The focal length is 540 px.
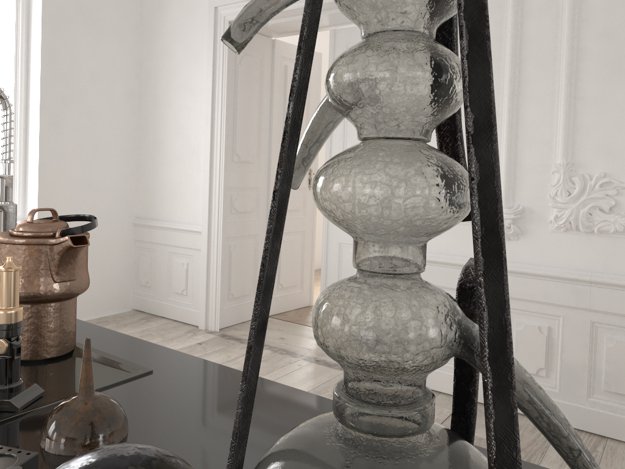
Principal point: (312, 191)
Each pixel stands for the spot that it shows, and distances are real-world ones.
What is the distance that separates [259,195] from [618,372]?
290 centimetres

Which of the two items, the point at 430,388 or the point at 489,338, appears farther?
the point at 430,388

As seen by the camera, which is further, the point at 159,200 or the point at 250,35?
the point at 159,200

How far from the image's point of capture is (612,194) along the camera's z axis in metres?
2.66

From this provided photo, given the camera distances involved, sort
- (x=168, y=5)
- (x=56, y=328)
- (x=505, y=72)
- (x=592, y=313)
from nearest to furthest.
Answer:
(x=56, y=328), (x=592, y=313), (x=505, y=72), (x=168, y=5)

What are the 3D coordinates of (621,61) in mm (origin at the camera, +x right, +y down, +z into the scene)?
(1515, -635, 2649)

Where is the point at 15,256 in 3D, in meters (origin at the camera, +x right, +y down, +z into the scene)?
(-0.54, 0.12, 0.98)

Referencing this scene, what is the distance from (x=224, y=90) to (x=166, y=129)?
28.4 inches

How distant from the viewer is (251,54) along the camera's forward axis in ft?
14.6

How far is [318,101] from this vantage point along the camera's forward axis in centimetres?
511

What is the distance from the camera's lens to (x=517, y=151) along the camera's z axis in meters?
2.93

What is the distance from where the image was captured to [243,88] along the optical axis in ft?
14.3

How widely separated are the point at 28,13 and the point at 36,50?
32cm

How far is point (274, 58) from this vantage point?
465 cm

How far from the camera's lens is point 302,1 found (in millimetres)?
3742

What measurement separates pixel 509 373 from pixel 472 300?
15cm

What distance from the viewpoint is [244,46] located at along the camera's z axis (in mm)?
339

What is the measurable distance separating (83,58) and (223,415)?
4139mm

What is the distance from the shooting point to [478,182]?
0.29 meters

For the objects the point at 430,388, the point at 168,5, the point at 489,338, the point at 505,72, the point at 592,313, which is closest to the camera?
the point at 489,338

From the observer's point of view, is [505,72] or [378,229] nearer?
[378,229]

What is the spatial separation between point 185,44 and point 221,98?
638mm

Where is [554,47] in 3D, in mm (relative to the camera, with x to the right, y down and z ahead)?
(1266, -750, 2823)
